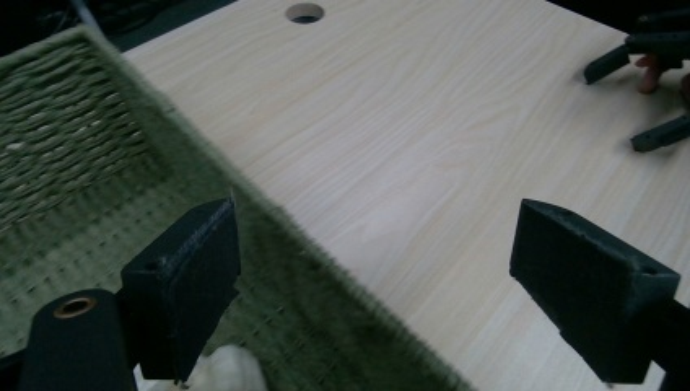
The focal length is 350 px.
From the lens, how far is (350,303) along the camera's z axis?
13.7 centimetres

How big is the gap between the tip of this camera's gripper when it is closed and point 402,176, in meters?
0.198

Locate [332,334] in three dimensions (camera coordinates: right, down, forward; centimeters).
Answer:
(-0.7, 7.8, 19.8)

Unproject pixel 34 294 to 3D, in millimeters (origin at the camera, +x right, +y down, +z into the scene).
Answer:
(-215, 68, 243)

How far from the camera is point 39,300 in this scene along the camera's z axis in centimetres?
24.1

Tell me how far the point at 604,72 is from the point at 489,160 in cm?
17.5

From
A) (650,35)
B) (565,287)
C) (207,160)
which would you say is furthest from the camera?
(650,35)

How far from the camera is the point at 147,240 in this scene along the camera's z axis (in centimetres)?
26.6

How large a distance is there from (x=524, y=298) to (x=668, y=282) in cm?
21.0

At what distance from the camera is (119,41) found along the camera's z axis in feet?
4.910

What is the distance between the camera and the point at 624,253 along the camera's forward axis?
0.217ft

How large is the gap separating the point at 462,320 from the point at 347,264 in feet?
0.291

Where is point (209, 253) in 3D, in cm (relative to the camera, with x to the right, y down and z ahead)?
(-3.1, 1.3, 7.9)

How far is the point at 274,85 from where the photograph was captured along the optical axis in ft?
1.206

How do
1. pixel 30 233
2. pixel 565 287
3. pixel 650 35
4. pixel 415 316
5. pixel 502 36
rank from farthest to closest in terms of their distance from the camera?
1. pixel 502 36
2. pixel 650 35
3. pixel 30 233
4. pixel 415 316
5. pixel 565 287

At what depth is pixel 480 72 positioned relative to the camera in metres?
0.385

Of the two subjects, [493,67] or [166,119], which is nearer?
[166,119]

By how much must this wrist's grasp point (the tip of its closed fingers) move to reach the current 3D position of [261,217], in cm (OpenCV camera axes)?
(-4.7, 0.2, 4.4)

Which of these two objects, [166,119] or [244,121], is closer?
[166,119]

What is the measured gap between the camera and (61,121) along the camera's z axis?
244 millimetres

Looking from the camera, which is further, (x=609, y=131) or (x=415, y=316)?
(x=609, y=131)

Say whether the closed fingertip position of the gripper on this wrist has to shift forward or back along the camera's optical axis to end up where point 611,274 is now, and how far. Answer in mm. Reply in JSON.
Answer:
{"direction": "back", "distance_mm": 47}

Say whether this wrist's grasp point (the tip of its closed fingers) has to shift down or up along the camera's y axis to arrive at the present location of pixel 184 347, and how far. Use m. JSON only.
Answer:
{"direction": "down", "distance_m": 0.022}

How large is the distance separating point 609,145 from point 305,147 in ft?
0.935

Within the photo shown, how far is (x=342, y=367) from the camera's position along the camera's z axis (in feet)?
0.721

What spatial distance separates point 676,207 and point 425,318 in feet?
0.786

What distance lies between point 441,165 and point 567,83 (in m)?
0.191
